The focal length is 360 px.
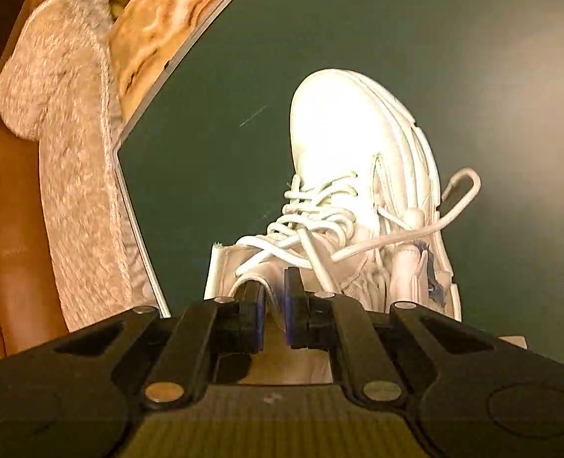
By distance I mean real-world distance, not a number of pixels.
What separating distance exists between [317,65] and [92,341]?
0.363 metres

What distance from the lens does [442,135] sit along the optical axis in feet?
0.968

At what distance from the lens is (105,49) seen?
103.1 cm

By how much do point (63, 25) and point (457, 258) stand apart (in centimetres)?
132.4

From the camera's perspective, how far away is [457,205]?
0.932 ft

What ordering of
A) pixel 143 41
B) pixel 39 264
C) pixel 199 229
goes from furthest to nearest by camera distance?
pixel 39 264, pixel 143 41, pixel 199 229

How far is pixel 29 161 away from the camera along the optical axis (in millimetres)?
1220

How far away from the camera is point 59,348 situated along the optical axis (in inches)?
2.51

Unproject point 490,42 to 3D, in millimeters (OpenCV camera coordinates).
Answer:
(187, -161, 256)

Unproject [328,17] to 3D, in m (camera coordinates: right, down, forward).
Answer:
(0.052, -0.229, 0.349)

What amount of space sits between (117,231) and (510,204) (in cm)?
85.3

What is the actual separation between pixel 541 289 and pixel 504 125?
0.467ft

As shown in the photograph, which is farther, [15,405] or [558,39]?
[558,39]

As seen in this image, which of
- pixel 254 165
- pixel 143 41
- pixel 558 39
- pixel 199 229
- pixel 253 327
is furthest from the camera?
pixel 143 41

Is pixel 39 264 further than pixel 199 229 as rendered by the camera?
Yes

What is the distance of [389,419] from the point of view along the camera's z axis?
0.050m

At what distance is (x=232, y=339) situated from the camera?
92mm

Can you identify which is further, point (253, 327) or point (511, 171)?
point (511, 171)

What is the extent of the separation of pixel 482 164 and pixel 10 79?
5.165ft

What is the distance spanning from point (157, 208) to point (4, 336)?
1.024 metres

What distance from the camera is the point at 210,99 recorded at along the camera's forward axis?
46.2 cm

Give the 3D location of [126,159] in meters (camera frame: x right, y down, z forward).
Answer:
(-0.275, -0.120, 0.601)

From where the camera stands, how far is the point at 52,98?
1.119m
